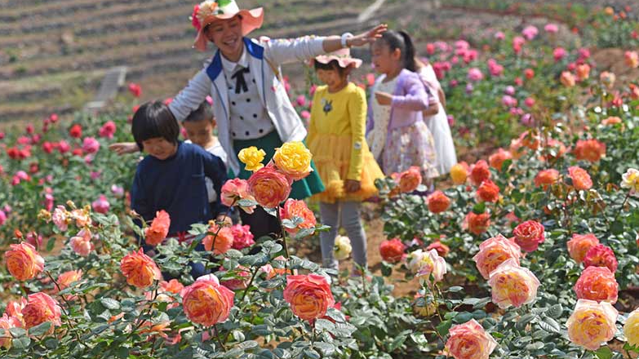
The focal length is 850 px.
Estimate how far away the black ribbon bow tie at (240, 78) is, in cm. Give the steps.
Endpoints: (240, 67), (239, 93)
True size ≈ 11.2 cm
Apparent size = sqrt((240 - 239)^2 + (93 - 67)^2) = 26 px
Depth = focal length * true size / apparent size = 850 * 11.2 / 26 = 366.2 cm
